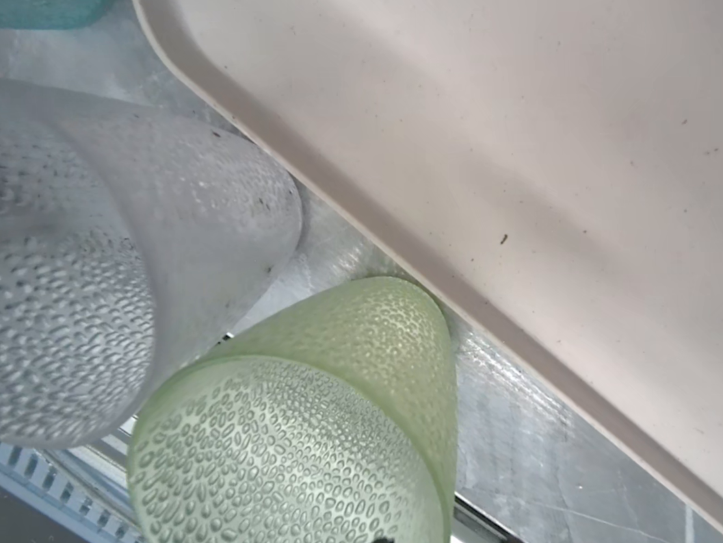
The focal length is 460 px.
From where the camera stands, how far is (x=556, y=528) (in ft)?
0.65

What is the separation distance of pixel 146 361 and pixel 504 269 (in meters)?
0.12

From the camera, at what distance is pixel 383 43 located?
0.17m

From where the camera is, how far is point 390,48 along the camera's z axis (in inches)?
6.55

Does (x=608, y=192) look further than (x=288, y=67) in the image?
No

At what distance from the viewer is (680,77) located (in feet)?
0.46

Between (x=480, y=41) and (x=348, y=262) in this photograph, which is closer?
(x=480, y=41)

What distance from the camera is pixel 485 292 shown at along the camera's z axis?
0.18m

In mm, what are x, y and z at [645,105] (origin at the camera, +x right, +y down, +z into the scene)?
(97, -53, 144)

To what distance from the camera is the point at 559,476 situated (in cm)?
19.0

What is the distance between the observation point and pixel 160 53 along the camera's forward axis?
18.1 centimetres

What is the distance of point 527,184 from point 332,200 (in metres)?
0.07

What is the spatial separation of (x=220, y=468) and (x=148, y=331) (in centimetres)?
4.2

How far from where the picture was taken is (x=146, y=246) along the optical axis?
0.10 metres

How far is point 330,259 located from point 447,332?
0.06 m

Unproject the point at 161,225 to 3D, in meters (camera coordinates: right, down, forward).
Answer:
(-0.041, -0.009, 0.109)

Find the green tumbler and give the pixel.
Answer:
(282, 470)

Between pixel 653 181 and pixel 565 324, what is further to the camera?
pixel 565 324
